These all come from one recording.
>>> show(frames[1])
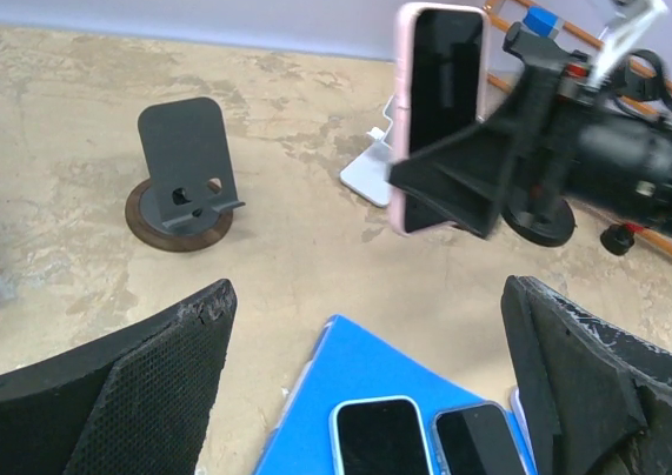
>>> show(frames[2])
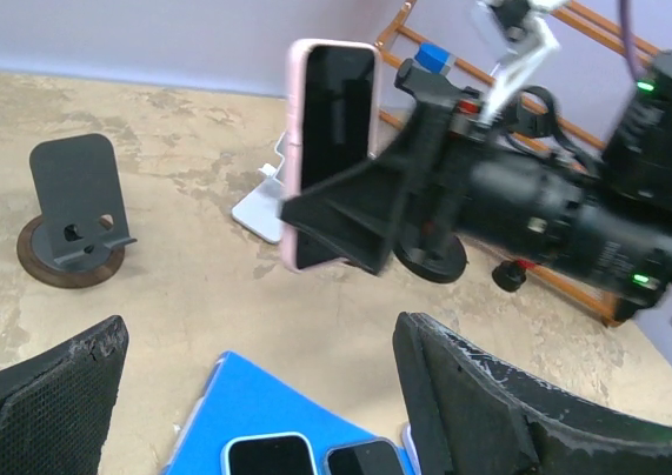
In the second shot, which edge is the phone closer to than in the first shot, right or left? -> left
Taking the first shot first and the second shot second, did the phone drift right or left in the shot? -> left
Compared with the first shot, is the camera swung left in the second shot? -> no
